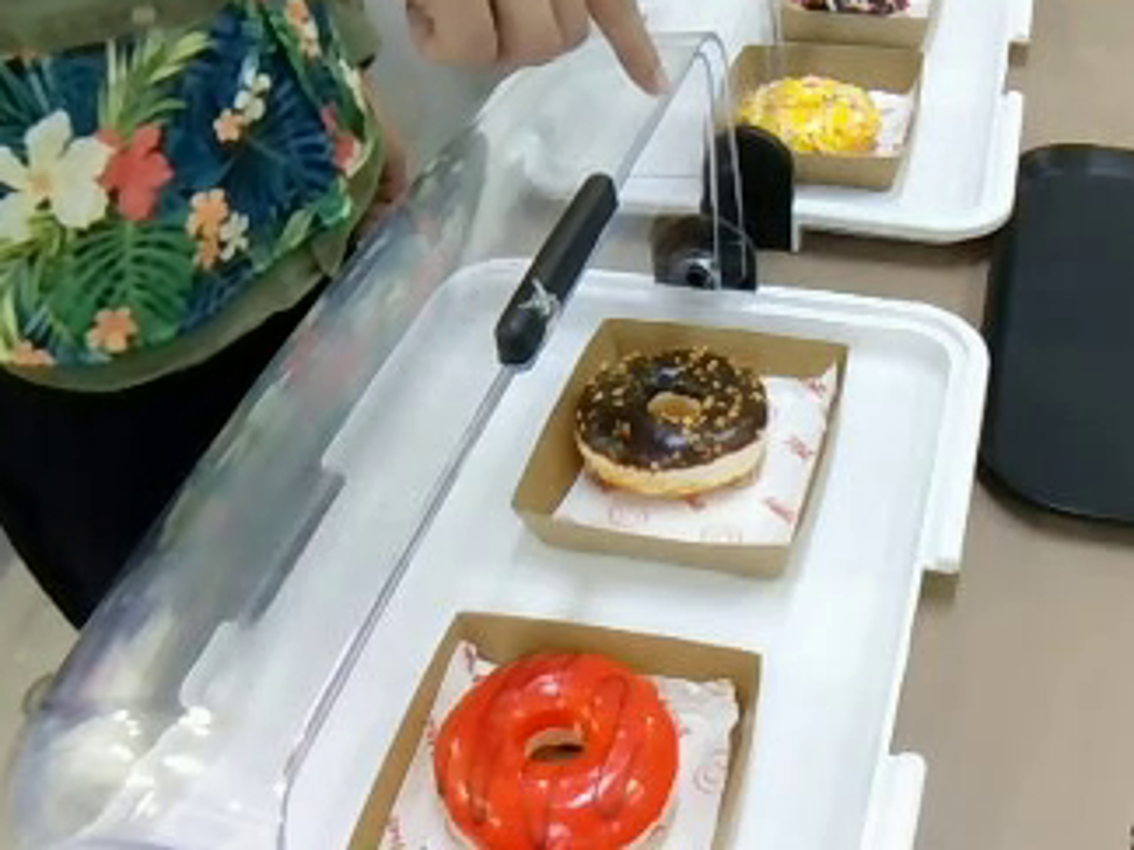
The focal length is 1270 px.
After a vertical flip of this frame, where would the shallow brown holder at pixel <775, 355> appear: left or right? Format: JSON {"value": "right"}
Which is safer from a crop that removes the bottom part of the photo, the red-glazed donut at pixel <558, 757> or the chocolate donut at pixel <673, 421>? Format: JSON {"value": "the chocolate donut"}
